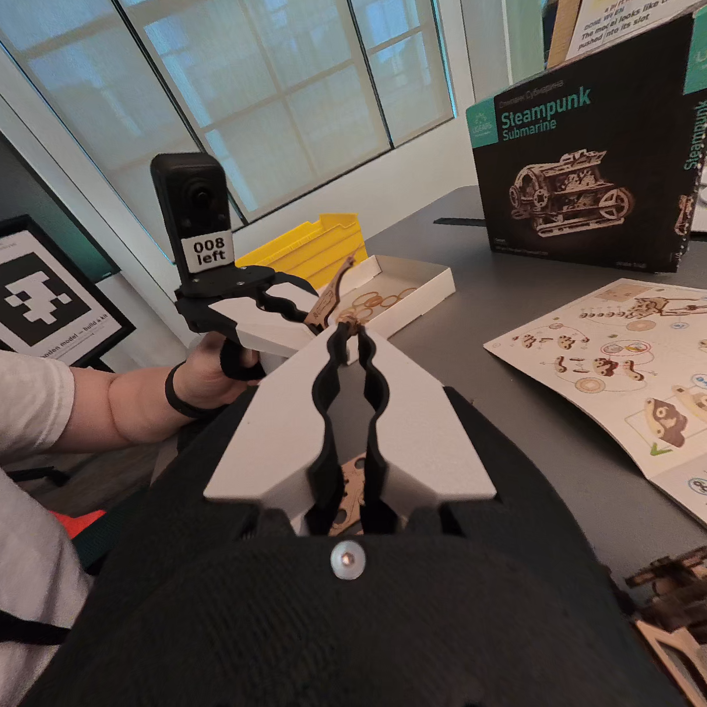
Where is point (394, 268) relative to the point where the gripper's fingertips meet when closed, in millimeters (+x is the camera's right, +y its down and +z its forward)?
(67, -123, 320)

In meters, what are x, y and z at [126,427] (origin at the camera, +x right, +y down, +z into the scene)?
(-0.280, 0.092, 0.366)

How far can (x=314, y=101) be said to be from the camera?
7.962 feet

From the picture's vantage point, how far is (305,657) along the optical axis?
0.133ft

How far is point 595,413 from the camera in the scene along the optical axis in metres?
0.173

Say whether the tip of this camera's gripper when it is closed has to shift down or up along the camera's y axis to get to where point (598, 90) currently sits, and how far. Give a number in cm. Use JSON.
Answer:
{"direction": "up", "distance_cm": 18.4}

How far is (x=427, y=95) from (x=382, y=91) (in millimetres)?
449

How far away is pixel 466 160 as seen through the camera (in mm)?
2972

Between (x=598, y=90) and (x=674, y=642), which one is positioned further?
(x=598, y=90)

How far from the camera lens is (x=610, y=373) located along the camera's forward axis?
0.623 ft

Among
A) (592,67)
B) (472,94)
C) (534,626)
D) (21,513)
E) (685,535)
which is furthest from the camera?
(472,94)

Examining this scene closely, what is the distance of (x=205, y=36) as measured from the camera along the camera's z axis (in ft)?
6.763

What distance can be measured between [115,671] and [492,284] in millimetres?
391

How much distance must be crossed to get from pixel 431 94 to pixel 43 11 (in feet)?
9.036

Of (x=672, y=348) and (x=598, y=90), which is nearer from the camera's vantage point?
(x=672, y=348)

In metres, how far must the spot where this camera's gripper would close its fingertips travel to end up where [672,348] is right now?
0.204

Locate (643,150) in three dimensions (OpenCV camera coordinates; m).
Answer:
(0.215, -0.151, 0.221)

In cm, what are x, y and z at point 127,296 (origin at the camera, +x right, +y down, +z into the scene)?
(-175.6, -44.0, 231.0)

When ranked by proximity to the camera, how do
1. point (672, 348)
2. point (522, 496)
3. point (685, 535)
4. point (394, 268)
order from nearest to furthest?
point (522, 496)
point (685, 535)
point (672, 348)
point (394, 268)

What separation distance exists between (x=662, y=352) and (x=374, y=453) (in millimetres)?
221

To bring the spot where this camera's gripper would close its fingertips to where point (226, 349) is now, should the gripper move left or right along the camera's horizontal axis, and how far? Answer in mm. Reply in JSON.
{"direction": "left", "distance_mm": 85}

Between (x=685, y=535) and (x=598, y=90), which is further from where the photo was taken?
(x=598, y=90)

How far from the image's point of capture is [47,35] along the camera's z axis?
1820 millimetres

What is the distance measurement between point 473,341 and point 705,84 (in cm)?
21.1

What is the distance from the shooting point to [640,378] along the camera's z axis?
0.179 meters

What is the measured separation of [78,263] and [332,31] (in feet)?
8.585

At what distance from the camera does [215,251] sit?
9.47 inches
